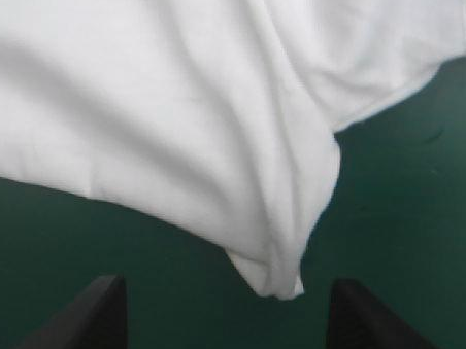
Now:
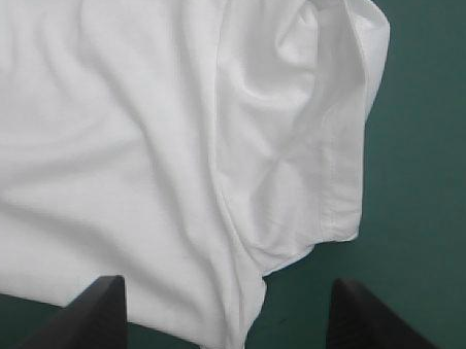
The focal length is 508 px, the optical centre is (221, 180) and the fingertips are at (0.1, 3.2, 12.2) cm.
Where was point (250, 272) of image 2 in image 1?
[310, 125]
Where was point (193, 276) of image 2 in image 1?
[210, 135]
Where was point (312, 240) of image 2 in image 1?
[441, 52]
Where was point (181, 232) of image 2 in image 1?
[187, 56]
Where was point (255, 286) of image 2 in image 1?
[320, 152]
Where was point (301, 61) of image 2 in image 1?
out of view
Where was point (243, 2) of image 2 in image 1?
out of view
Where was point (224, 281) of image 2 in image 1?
[262, 145]
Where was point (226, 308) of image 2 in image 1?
[267, 194]
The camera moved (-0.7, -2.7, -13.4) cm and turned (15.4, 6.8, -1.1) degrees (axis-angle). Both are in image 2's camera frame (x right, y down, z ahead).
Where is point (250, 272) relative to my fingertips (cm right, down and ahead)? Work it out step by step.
Match in image 1: (310, 125)
Lens distortion: small
Corrected for the turn = (310, 125) rotated by (-15.4, -6.8, 1.1) degrees = (249, 264)
Shift in y = 264 − 272 = -8 px, too small to triangulate
Estimated depth ≈ 29.6 cm
Right of the camera = (x − centre x) × depth ÷ focal length = (250 − 221) × 29.6 ÷ 508 = 1.7 cm
Down from the camera = (y − centre y) × depth ÷ focal length = (272 − 180) × 29.6 ÷ 508 = 5.4 cm
Offset = (right, down, depth) − fingertips = (1.7, 5.4, 29.6) − (0.1, 3.2, 12.2) = (1.6, 2.2, 17.4) cm
If I closed now, would that point be between the fingertips? no
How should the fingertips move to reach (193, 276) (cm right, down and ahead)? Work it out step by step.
Match in image 1: (210, 135)
Lens distortion: small
Corrected for the turn = (210, 135) rotated by (-15.4, -6.8, 1.1) degrees = (148, 272)
Shift in x = 148 − 193 = -45 px
Pixels from centre = 148 − 221 = -73 px
Depth = (focal length × move right − pixels from centre × move ahead) ÷ shift = (508 × (-0.7) − (-73) × (-13.4)) ÷ (-45) = (-355.6 − 978.2) ÷ (-45) = -1333.8 ÷ (-45) = 29.6 cm
Right of the camera = (x − centre x) × depth ÷ focal length = (193 − 221) × 29.6 ÷ 508 = -1.6 cm
Down from the camera = (y − centre y) × depth ÷ focal length = (276 − 180) × 29.6 ÷ 508 = 5.6 cm
Offset = (right, down, depth) − fingertips = (-1.6, 5.6, 29.6) − (0.1, 3.2, 12.2) = (-1.7, 2.4, 17.4) cm
If I closed now, would that point be between the fingertips? no
